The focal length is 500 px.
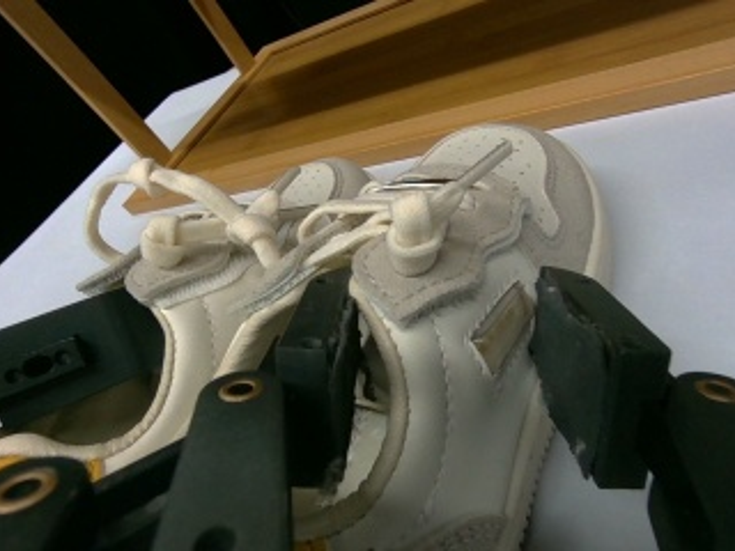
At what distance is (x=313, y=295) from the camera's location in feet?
0.278

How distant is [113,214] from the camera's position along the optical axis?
1.281ft

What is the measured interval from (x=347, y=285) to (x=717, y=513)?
0.059 meters

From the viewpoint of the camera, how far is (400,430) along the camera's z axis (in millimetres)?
78

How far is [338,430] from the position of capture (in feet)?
0.238

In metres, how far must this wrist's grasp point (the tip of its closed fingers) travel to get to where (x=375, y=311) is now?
0.035

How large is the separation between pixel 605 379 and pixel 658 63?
16.9cm

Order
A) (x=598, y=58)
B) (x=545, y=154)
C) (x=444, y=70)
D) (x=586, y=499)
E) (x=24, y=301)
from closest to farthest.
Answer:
(x=586, y=499) < (x=545, y=154) < (x=598, y=58) < (x=444, y=70) < (x=24, y=301)

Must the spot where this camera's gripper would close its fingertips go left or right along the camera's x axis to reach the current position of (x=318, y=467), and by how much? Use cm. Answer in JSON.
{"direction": "left", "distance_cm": 2.4}

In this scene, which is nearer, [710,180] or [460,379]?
[460,379]

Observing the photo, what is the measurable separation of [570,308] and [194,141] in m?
0.372

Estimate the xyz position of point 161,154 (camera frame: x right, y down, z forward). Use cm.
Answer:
(-15.1, -9.0, 38.0)

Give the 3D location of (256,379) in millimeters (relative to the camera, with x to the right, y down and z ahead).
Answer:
(-15, 14, 70)

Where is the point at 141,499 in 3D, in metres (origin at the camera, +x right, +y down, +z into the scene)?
(-0.029, 0.028, 0.065)

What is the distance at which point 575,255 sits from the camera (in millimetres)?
113

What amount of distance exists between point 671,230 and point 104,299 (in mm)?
153

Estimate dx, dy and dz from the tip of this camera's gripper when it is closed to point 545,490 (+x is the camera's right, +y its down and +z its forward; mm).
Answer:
(25, 44, 3)

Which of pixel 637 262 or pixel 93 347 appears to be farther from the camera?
pixel 637 262

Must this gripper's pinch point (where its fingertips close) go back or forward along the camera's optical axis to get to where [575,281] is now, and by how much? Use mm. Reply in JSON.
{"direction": "back", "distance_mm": 24}

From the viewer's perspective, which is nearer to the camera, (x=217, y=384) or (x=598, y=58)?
(x=217, y=384)

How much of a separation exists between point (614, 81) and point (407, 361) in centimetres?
16.3

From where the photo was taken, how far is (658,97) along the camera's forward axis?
17.6cm

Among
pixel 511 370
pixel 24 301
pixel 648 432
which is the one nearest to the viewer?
pixel 648 432

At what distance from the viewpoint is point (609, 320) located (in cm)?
7.2

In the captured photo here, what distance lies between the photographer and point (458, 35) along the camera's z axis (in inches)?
11.75

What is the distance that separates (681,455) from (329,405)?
44 mm

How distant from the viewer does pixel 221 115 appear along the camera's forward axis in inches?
16.32
